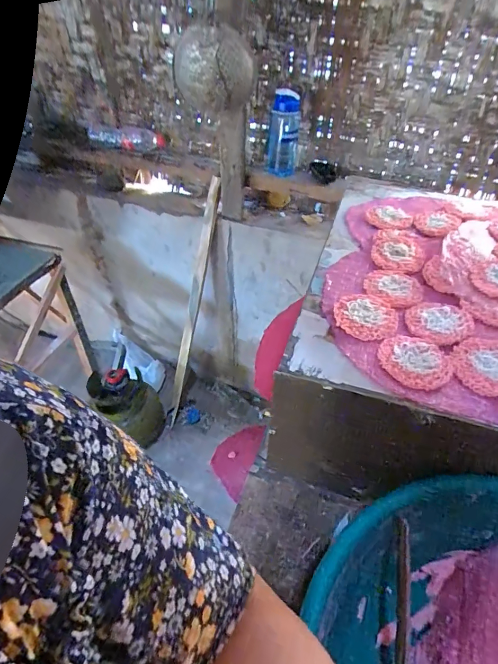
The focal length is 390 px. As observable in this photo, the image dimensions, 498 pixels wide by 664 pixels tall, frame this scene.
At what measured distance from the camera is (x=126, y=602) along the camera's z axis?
0.209m

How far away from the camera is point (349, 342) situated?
487 millimetres

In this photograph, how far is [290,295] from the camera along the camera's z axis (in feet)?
4.042

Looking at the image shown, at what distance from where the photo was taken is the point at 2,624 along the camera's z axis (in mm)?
160

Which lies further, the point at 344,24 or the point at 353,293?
the point at 344,24

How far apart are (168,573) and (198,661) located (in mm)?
67

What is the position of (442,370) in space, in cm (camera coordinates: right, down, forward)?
(21.9, 4.4, 44.7)

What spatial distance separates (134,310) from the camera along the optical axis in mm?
1562

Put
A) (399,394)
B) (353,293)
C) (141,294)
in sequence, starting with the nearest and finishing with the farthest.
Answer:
(399,394) → (353,293) → (141,294)

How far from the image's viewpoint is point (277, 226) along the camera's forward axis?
1.160 meters

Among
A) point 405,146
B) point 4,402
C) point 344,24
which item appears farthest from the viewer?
point 405,146

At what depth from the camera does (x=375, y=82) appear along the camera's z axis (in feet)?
3.312

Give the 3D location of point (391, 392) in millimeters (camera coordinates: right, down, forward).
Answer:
(157, 66, 435)

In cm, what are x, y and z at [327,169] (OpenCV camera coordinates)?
(22.1, -46.0, 111.3)

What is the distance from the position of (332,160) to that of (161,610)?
1166 mm

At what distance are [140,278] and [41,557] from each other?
4.321ft

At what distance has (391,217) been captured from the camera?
0.718 metres

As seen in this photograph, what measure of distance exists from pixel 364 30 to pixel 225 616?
1.114m

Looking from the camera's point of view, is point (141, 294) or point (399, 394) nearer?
point (399, 394)

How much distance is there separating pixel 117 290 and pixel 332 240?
1.078 m

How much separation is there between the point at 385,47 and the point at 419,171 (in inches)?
12.05

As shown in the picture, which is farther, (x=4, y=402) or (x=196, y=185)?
(x=196, y=185)

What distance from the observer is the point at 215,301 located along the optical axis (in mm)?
1395
